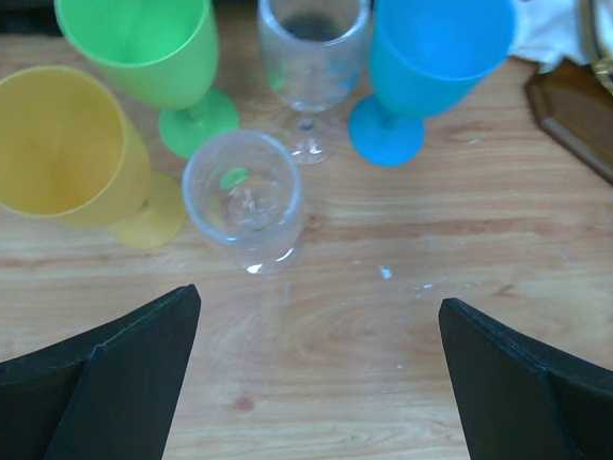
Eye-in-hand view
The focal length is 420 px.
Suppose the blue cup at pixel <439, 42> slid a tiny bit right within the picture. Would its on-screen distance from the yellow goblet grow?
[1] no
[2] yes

2

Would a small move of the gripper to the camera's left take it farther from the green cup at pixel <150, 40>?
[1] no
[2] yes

1

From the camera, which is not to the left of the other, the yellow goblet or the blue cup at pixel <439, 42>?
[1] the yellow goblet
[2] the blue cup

2

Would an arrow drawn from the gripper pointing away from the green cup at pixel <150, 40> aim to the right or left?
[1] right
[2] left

1

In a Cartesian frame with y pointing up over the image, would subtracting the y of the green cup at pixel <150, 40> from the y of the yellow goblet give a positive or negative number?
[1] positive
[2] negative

2

